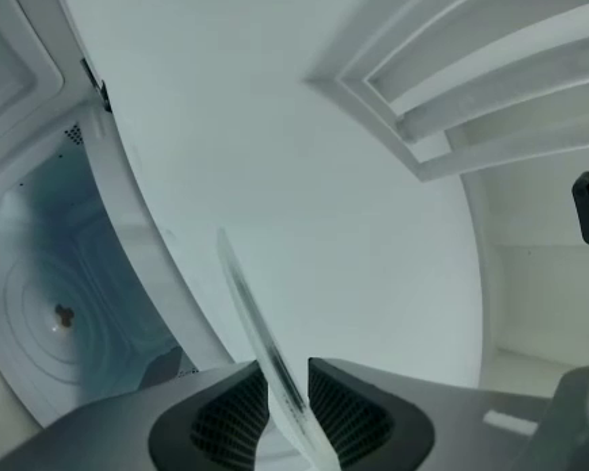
depth of the surface at <360, 356> - 60.6 cm.
direct distance the surface at <360, 356>–the surface at <477, 248> - 121.0 cm.
the surface at <256, 214> distance from the surface at <253, 255> - 10.5 cm.
closer to camera (the surface at <253, 255> vs the surface at <431, 206>) - The surface at <253, 255>.
Distance (the surface at <355, 240>, the surface at <467, 328>) - 113.3 cm.
